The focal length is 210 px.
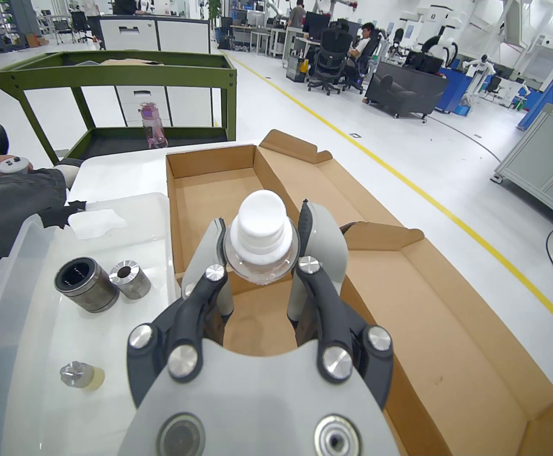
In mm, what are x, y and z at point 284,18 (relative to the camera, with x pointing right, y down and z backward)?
(293, -5062, -4964)

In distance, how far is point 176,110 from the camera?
1.781 meters

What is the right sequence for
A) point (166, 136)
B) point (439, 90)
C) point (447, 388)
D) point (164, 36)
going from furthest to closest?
point (439, 90)
point (164, 36)
point (166, 136)
point (447, 388)

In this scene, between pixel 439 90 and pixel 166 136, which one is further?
pixel 439 90

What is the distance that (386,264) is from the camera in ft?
1.159

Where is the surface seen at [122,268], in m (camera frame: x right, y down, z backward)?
(-0.212, 0.070, -0.286)

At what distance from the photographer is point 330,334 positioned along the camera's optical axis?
0.064 metres

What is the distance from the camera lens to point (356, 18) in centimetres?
413.4

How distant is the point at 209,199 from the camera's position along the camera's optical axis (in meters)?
0.468

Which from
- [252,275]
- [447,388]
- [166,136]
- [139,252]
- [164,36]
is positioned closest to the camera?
[252,275]

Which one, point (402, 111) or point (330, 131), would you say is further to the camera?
point (402, 111)

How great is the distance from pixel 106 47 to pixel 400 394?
7.659ft

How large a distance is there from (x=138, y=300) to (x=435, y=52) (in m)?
4.305

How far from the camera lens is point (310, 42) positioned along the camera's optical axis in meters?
3.678

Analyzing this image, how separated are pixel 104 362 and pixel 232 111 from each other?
735 millimetres

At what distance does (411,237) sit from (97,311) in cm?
55.8

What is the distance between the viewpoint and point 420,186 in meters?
1.784

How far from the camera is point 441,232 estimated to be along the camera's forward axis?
1.385 metres

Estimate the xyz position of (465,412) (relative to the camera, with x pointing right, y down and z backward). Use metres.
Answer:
(0.215, 0.216, -0.198)

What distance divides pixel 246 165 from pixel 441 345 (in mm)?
525

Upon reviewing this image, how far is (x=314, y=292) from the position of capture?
80mm

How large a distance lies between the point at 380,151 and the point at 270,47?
523.8cm

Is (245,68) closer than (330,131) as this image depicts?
No
